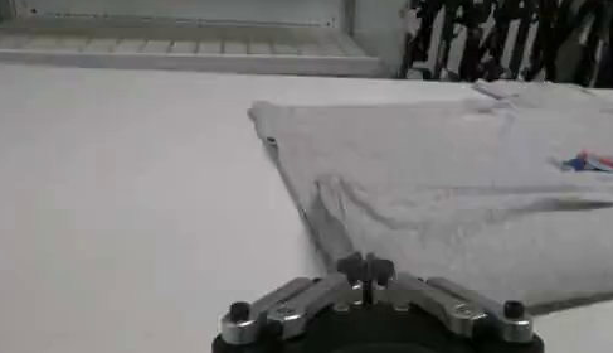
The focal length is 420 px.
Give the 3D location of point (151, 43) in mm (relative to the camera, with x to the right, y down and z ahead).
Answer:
(-359, -310, 987)

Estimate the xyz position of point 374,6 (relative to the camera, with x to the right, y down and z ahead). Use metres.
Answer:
(0.172, -0.426, 1.022)

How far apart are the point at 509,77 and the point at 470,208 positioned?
3.529 ft

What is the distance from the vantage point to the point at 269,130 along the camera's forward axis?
41.8 cm

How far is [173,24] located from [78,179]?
37.17 inches

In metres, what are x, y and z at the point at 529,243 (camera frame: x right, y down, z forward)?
(0.145, 0.044, 0.261)

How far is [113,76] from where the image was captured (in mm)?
563

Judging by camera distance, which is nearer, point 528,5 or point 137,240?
point 137,240

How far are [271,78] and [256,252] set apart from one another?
376mm

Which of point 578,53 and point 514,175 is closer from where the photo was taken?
point 514,175

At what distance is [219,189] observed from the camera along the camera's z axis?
0.327m

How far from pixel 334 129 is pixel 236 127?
0.102 m

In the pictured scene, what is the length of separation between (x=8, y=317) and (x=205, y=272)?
0.094 m

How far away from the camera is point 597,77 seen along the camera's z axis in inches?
47.09

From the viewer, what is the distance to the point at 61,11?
1171 mm

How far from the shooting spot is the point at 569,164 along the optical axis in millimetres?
381

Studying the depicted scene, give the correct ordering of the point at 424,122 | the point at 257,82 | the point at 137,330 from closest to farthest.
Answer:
1. the point at 137,330
2. the point at 424,122
3. the point at 257,82

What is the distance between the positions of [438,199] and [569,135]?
26.5 centimetres

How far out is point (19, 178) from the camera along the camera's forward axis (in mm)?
329

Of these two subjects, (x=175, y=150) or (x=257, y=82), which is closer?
(x=175, y=150)

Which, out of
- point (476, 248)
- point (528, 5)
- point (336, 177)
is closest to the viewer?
point (476, 248)

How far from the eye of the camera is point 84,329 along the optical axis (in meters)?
0.210

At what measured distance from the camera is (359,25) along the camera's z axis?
1.134 meters
